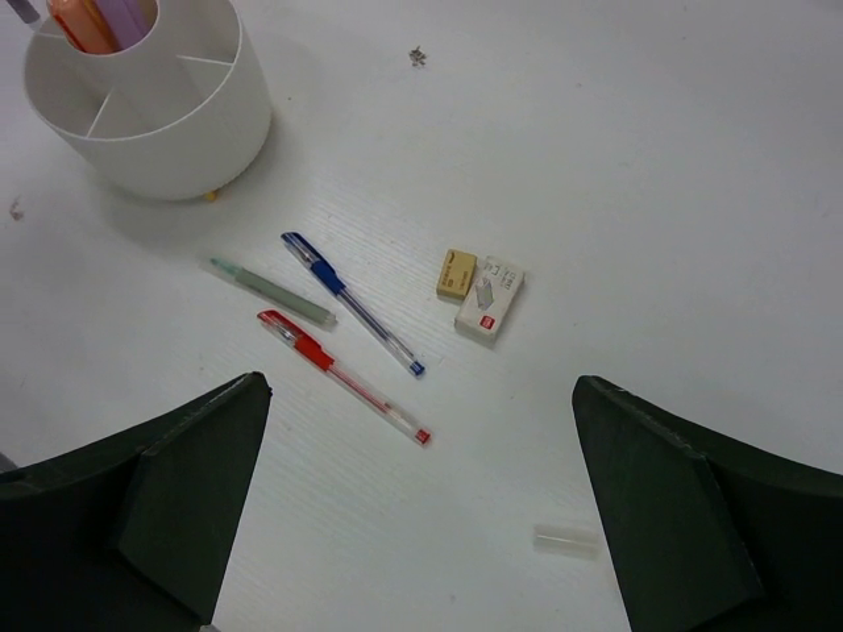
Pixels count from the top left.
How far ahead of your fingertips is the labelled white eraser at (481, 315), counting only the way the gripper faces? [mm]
149
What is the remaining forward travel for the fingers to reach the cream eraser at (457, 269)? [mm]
183
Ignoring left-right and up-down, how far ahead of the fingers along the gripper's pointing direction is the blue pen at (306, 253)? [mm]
201
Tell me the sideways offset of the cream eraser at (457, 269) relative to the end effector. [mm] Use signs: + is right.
27
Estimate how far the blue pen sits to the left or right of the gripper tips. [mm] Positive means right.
-83
